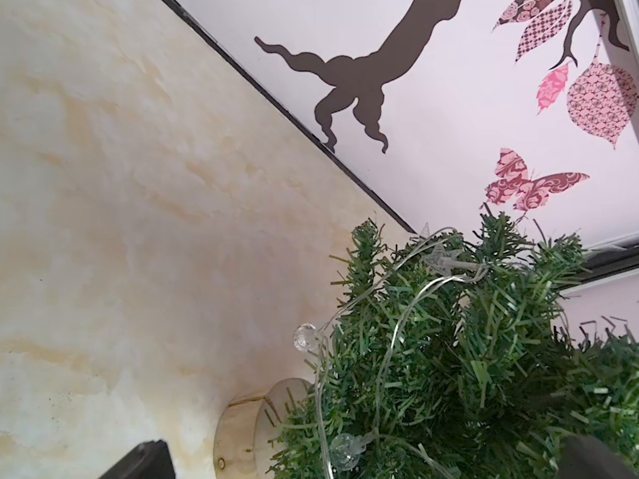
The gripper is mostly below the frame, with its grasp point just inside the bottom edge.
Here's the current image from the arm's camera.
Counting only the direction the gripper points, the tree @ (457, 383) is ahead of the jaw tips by 0.10 m.
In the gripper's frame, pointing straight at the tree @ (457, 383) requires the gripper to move down.
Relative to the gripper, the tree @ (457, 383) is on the right.
